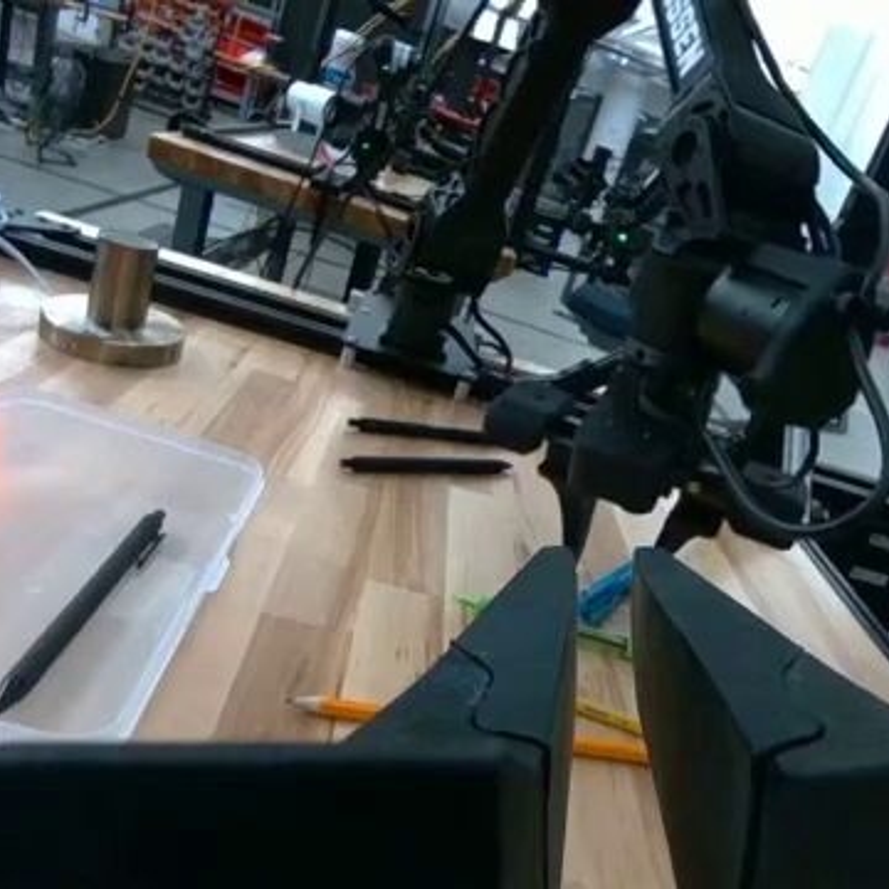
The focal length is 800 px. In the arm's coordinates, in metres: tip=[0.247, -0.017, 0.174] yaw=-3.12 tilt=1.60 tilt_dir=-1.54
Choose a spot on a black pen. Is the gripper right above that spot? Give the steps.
Black pen: pixel (141, 542)
Where the gripper would land: below the picture
Offset right in the picture: about -0.156 m
Offset up in the picture: about 0.245 m
Picture right, in the arm's axes = (cos(yaw), sin(yaw)) = (cos(-3.12), sin(-3.12)) = (-1.000, -0.022)
Picture up, in the arm's axes = (-sin(yaw), cos(yaw)) = (0.022, -1.000)
Move = offset right * picture right + offset up * picture up = -0.156 * (-1.000, -0.022) + 0.245 * (0.022, -1.000) = (0.161, -0.242) m
New position = tip + move = (0.247, -0.017) + (0.161, -0.242) = (0.408, -0.259) m
Distance to move = sqrt(0.161^2 + (-0.242)^2) = 0.291 m
Lined up (within 0.02 m)? 0.291 >= 0.02, so no
